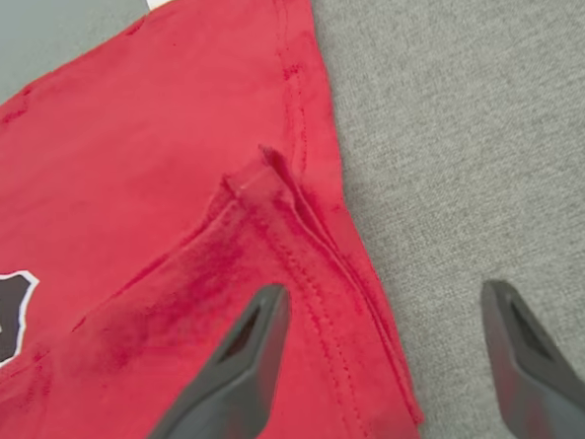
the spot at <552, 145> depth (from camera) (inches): 5
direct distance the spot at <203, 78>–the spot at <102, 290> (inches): 4
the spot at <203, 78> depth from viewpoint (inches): 9
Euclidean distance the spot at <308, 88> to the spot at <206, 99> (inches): 2
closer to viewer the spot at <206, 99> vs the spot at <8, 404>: spot at <8, 404>
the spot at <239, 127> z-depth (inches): 8
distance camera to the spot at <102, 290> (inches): 8
